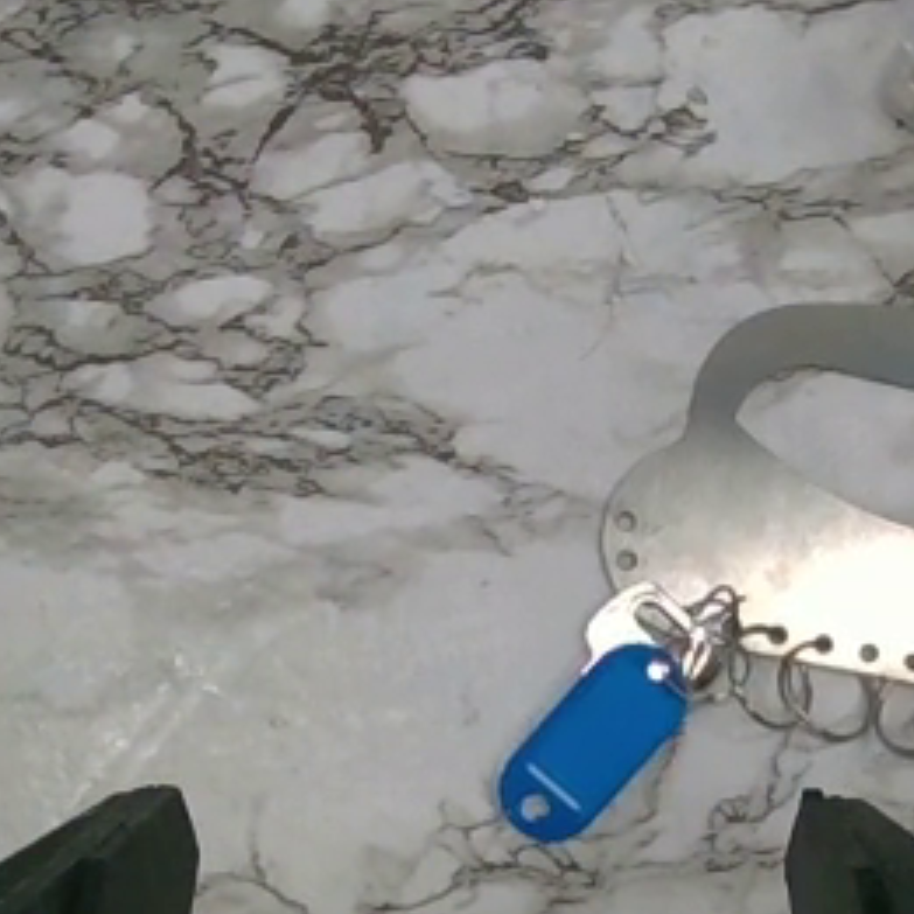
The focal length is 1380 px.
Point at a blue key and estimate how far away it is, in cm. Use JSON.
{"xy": [621, 709], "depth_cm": 28.7}
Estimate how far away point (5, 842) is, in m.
0.288
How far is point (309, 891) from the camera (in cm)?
28.9
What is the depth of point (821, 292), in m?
0.302
